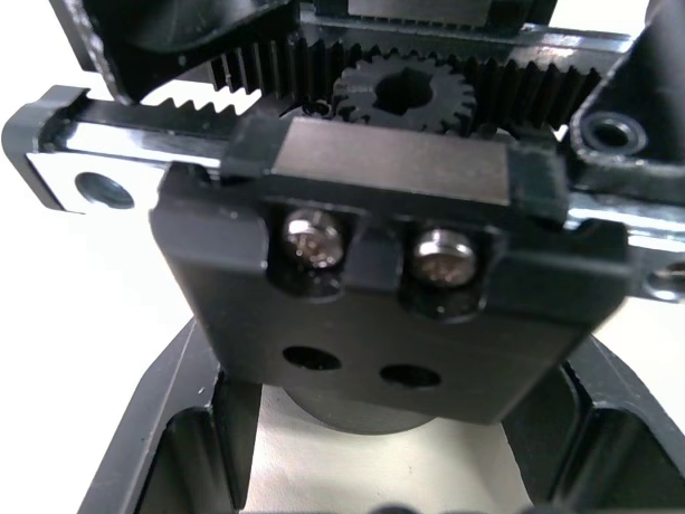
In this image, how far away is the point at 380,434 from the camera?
0.298ft

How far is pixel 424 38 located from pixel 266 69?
0.025 meters

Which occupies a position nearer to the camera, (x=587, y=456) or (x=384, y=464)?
(x=587, y=456)

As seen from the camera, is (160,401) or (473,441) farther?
(473,441)

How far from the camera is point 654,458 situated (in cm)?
5.8

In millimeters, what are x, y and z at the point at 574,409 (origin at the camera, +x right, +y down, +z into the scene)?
(33, 22, 64)

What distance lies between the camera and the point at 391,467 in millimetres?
91

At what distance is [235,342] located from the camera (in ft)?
0.182

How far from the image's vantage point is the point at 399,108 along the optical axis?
0.067 m

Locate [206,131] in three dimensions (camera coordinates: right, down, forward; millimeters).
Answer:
(-19, -17, 60)

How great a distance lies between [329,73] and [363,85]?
1.1 cm

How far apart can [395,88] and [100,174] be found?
1.72 inches

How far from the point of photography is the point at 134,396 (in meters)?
0.062

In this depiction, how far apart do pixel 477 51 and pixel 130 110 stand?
0.052m

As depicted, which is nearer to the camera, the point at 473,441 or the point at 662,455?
the point at 662,455

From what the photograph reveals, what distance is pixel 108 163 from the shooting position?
5.8cm

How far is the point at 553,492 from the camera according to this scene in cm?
6.9

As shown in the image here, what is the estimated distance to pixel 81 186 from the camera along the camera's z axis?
6.2 centimetres

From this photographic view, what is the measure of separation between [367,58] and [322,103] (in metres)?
0.011

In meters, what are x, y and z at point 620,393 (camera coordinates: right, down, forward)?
(0.039, 0.019, 0.062)

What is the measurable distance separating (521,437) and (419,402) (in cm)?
2.9
